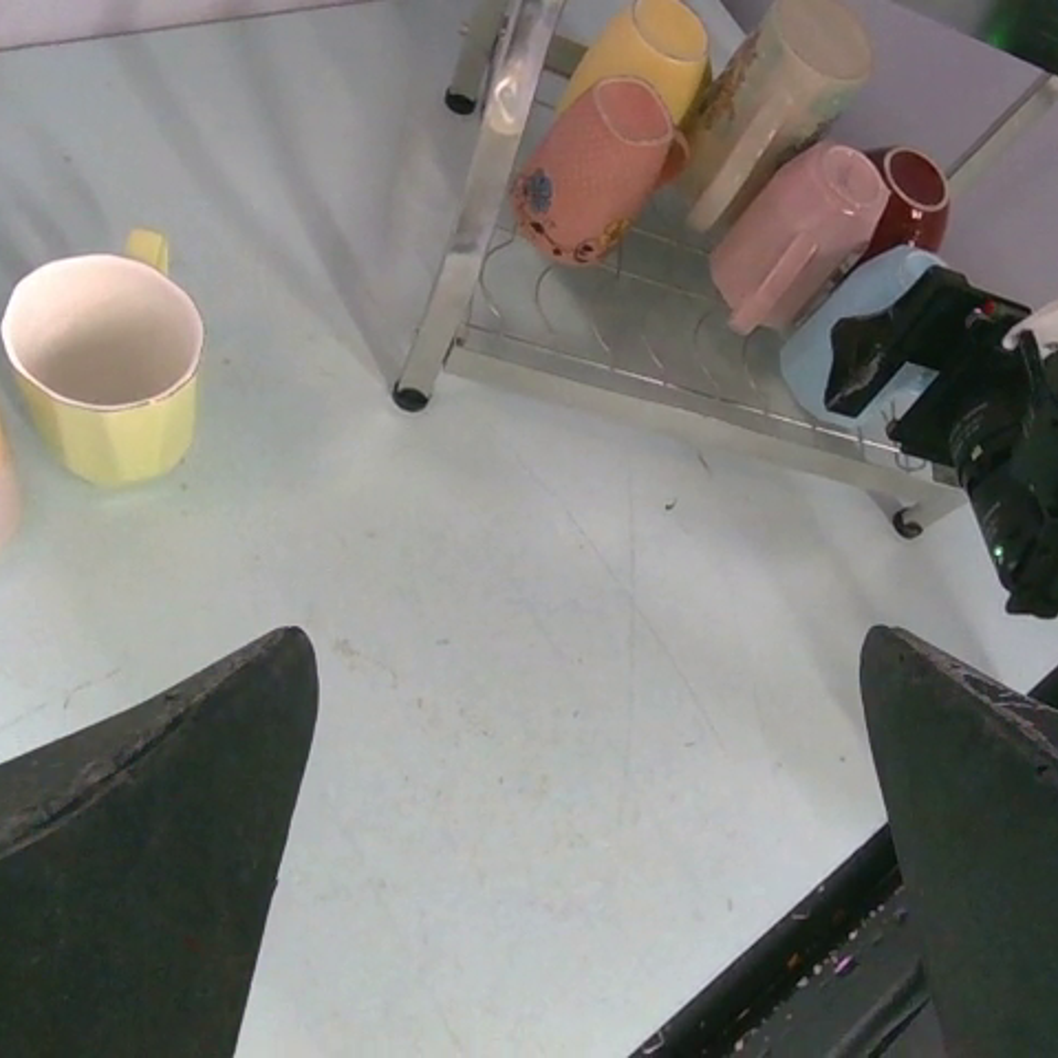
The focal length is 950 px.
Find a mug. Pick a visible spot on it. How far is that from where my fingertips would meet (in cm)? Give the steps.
Where the fingertips would meet: at (583, 646), depth ≈ 14.9 cm
Mug: at (104, 329), depth ≈ 46.4 cm
Forward = object depth - fingertip depth = 46.4 - 14.9 = 31.5 cm
Right of the fingertips ≈ -23.9 cm
Down from the fingertips ≈ -11.8 cm
Distance = √(forward² + right² + down²) = √(31.5² + (-23.9)² + (-11.8)²) = 41.3 cm
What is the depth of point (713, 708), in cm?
59.9
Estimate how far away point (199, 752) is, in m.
0.105
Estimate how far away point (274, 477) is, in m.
0.547
